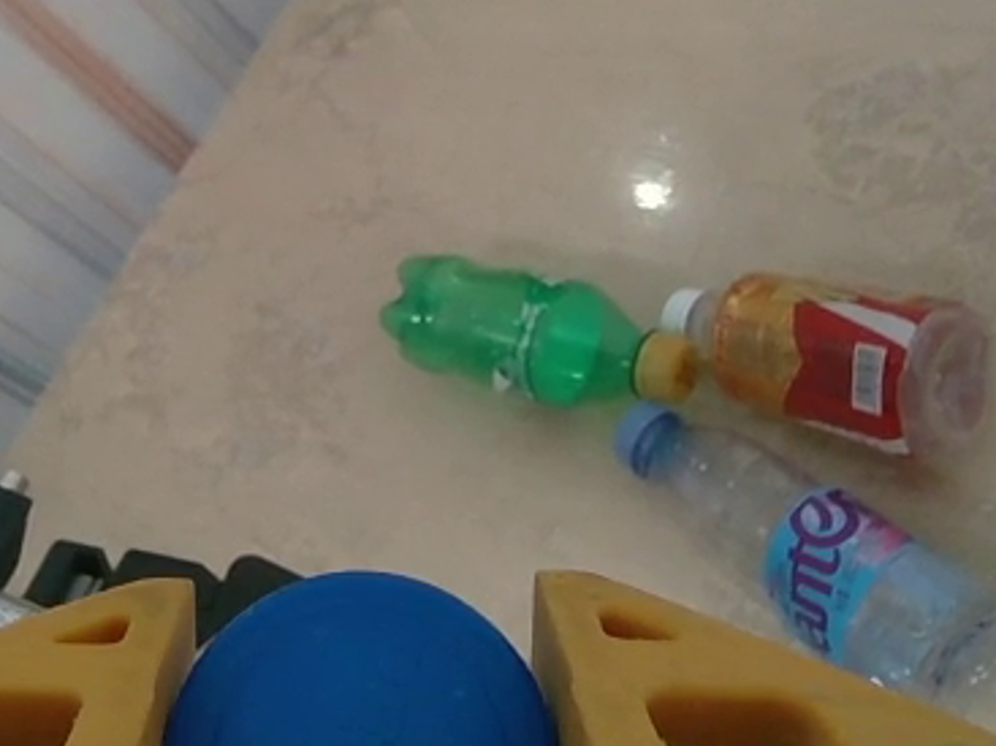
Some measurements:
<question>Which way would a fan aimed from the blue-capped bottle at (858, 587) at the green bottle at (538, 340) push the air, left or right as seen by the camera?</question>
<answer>left</answer>
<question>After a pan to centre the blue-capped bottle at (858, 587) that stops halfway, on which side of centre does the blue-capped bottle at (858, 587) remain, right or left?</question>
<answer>right</answer>
